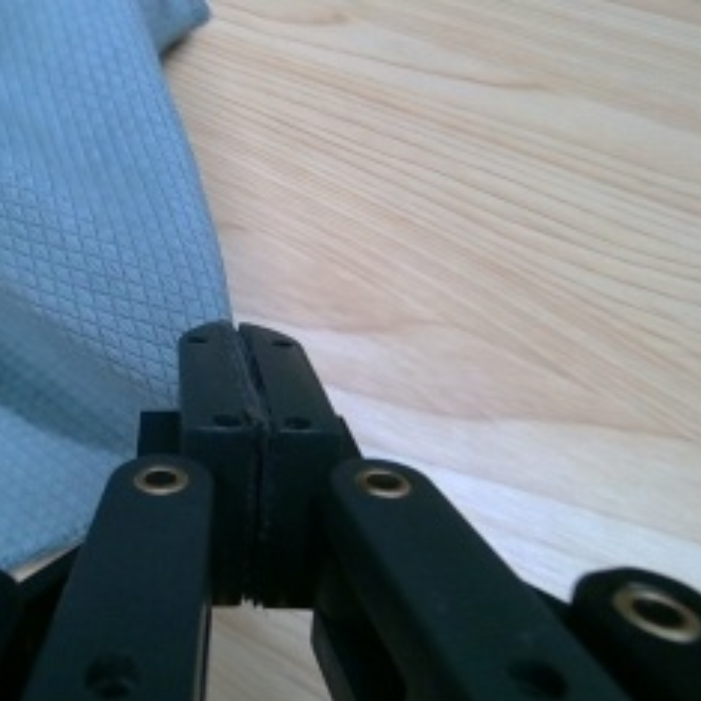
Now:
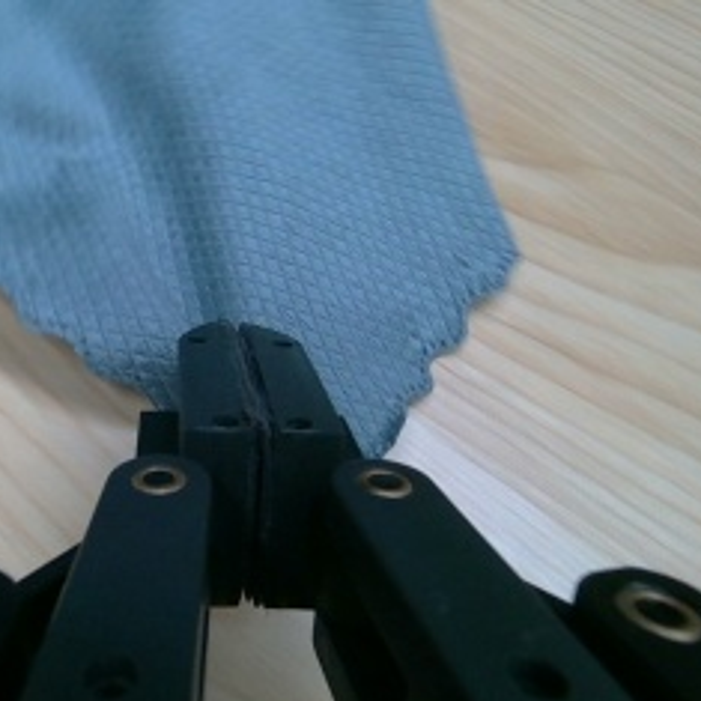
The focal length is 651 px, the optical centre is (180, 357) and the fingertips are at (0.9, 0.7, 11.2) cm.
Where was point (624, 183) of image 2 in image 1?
[454, 335]
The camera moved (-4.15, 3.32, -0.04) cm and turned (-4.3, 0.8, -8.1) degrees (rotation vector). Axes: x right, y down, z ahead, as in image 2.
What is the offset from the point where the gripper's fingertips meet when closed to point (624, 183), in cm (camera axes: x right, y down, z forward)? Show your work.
Same point in image 1: (454, 335)
Lens distortion: small
With the camera's turn undone = (454, 335) rotated by (4.3, -0.8, 8.1) degrees = (448, 325)
Parallax in x = 448 - 624 = -176 px
Pixels from centre = 448 - 180 = 268 px
Depth = (focal length * move right - pixels from centre * move ahead) / parallax = (651 * (-4.15) - 268 * (-0.04)) / (-176) = (-2701.65 - (-10.72)) / (-176) = -2690.93 / (-176) = 15.3 cm
Right of the camera ~ 10.6 cm
Down from the camera ~ -4.1 cm
From the fingertips = (right, down, depth) - fingertips = (10.6, -4.1, 15.3) - (0.9, 0.7, 11.2) = (9.7, -4.8, 4.1) cm
Between the fingers? no
